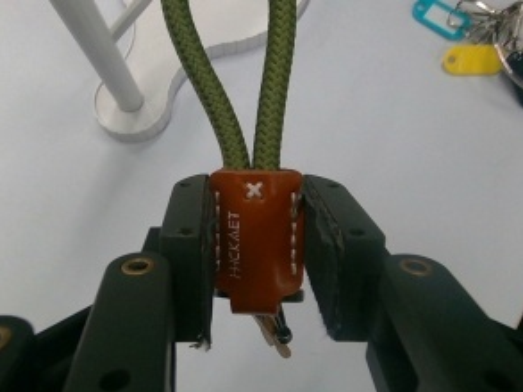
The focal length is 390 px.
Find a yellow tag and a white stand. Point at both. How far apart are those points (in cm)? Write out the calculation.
Yellow tag: at (470, 59), depth ≈ 30.3 cm
White stand: at (136, 93), depth ≈ 28.1 cm
Offset across the image ≈ 25.9 cm
Depth offset = 30.3 - 28.1 = 2.2 cm
Distance = sqrt(offset across the image^2 + depth offset^2) = sqrt(25.9^2 + 2.2^2) = 26.0 cm
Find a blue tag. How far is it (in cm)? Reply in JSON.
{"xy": [454, 27], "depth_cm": 31.3}
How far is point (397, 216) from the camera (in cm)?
28.5
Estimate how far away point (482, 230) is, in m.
0.282
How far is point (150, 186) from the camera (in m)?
0.293
